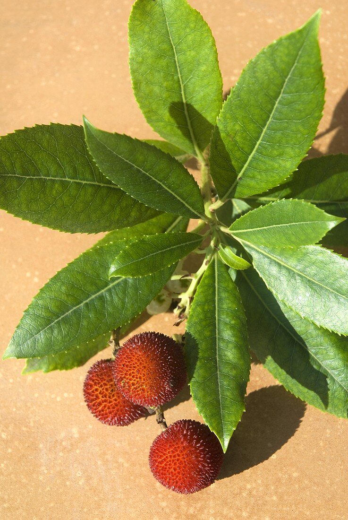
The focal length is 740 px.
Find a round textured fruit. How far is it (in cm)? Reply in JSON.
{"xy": [186, 456], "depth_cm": 21.4}
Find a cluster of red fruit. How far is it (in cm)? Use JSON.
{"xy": [146, 393], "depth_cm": 21.0}
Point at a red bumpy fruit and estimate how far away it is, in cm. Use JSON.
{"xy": [149, 369], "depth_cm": 20.9}
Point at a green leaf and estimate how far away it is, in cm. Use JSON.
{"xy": [218, 351], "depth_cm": 21.0}
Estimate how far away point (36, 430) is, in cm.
25.0
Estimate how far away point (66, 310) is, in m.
0.207
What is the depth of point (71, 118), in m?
0.269
